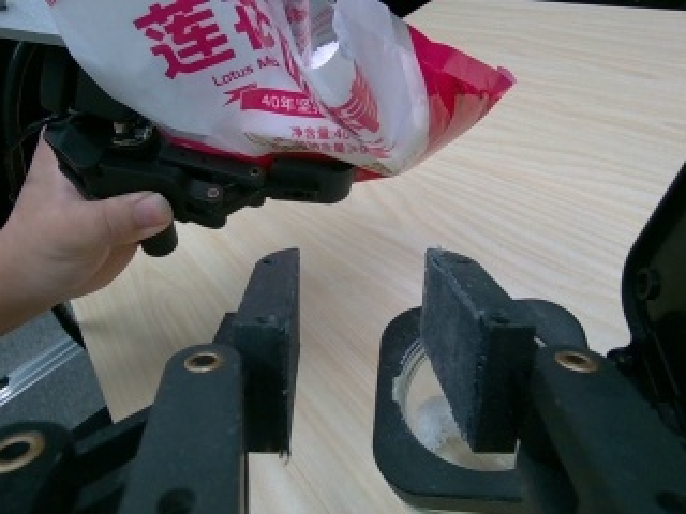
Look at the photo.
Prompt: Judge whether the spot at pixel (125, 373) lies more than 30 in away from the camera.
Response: No.

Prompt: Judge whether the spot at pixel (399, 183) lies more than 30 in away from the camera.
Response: No.

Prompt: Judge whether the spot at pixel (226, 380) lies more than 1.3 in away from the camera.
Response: Yes.

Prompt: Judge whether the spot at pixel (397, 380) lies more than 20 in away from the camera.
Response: No.

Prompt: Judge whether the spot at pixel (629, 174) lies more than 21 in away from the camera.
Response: No.

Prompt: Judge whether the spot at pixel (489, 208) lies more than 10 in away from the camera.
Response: Yes.

